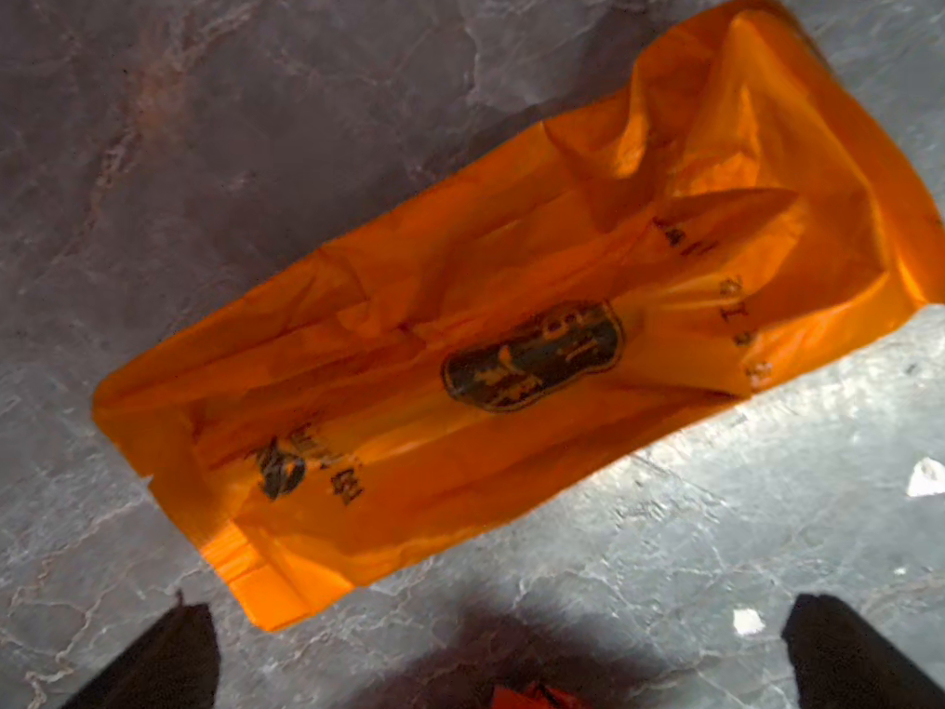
how much do we shift the wrist sideways to center the fingers on the orange tea bag seen at (536, 321) -> right by 0.005 m
which way in the cam pic up or down so the jaws face the orange tea bag seen at (536, 321) -> up
Along the gripper's forward direction, how far do the fingertips have left to the orange tea bag seen at (536, 321)? -> about 0.023 m
